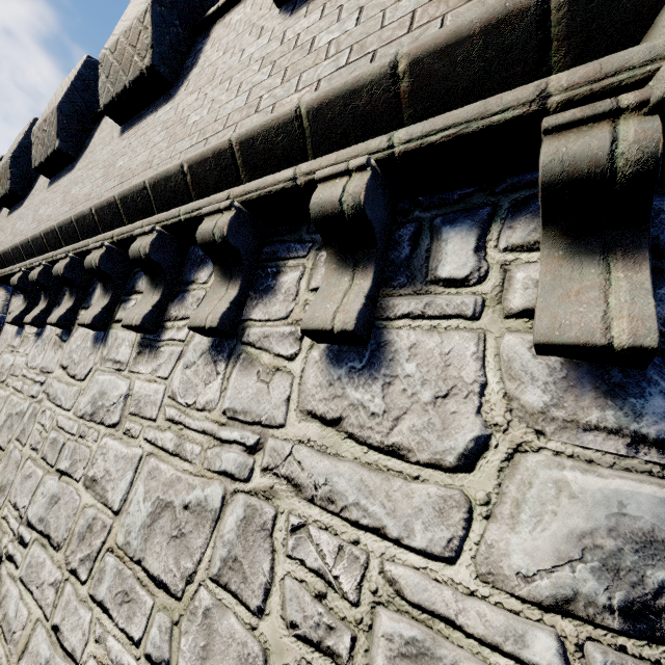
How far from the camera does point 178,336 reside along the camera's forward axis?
257 cm

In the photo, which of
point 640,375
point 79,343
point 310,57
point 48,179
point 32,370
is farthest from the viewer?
point 48,179

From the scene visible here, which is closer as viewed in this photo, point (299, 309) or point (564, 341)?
point (564, 341)

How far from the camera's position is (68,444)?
2924 millimetres

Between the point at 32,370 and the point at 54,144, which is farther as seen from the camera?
the point at 54,144

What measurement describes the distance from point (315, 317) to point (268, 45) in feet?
8.13

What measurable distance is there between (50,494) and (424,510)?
3194 millimetres

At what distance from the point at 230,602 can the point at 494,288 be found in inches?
71.6

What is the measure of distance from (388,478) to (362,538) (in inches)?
9.8

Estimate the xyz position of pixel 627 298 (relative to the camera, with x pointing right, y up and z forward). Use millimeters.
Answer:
(953, 109, 1076)

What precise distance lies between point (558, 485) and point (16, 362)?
6.25 m

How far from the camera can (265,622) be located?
4.58 ft

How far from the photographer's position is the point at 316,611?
4.27ft

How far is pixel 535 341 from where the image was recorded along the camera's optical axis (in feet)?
3.76

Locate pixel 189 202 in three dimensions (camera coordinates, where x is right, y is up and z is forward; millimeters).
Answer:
(-1167, 1065, 2715)

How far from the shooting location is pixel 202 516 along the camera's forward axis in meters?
1.79

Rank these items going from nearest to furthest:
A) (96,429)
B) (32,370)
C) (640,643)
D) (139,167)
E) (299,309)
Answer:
(640,643), (299,309), (96,429), (139,167), (32,370)

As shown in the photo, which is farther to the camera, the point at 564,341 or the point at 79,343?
the point at 79,343

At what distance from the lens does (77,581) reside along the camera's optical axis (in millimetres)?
2176

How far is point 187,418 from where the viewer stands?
2.15 metres

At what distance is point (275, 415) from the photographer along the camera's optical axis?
5.78 ft

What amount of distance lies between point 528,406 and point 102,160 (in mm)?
5596

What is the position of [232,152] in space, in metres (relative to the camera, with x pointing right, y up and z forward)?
(-0.69, 1.24, 2.29)
